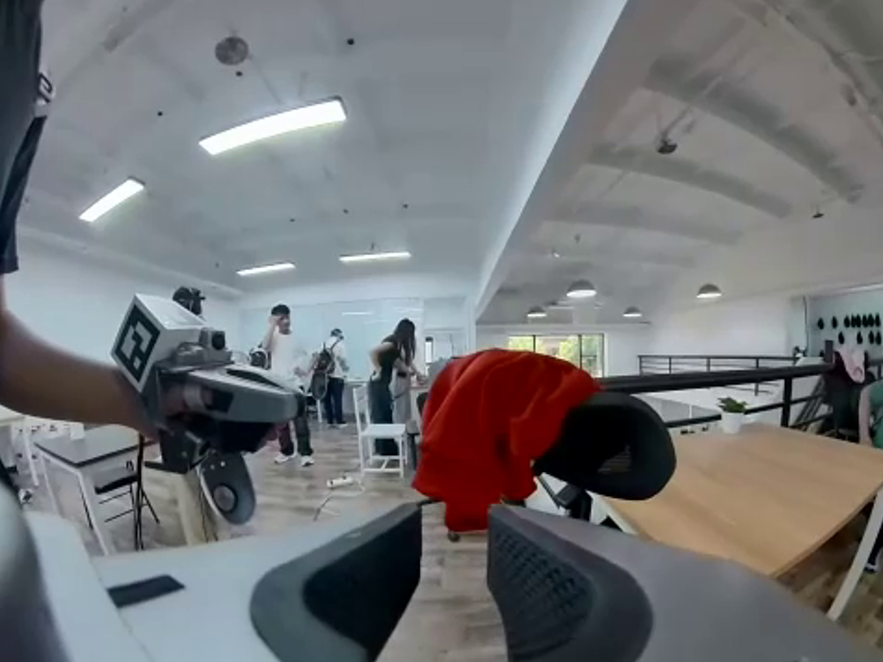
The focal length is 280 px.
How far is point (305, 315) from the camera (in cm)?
534.3
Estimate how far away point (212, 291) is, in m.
4.737
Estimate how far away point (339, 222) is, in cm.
464.5
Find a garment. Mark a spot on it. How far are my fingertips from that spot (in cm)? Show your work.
Where the fingertips would meet: at (441, 500), depth ≈ 10.7 cm
Garment: at (495, 411), depth ≈ 26.5 cm
Ahead = object depth − fingertip depth = 26.5 − 10.7 = 15.8 cm
Right of the fingertips ≈ 4.2 cm
Down from the fingertips ≈ -1.1 cm
Straight-line distance = √(ahead² + right² + down²) = √(15.8² + 4.2² + (-1.1)²) = 16.4 cm
